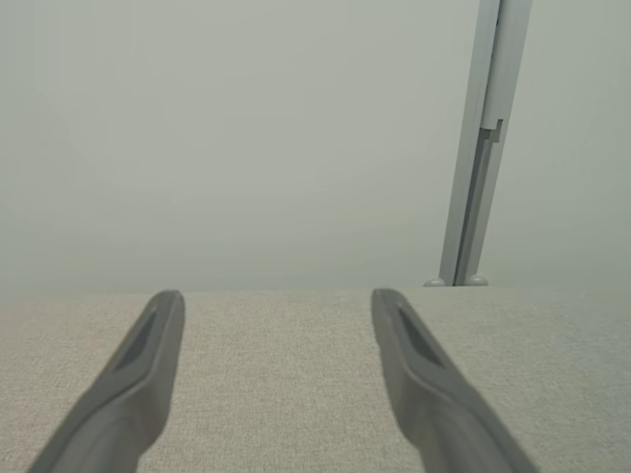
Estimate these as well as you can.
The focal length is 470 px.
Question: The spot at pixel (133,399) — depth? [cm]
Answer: 7.0 centimetres

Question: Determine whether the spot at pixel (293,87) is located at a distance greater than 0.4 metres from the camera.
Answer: yes

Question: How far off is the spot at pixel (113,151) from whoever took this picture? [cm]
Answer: 65.7 centimetres

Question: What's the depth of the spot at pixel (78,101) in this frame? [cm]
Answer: 62.9 centimetres

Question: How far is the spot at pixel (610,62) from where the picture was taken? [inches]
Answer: 28.0 inches

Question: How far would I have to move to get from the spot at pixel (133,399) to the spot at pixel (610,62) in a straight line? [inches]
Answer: 32.8 inches

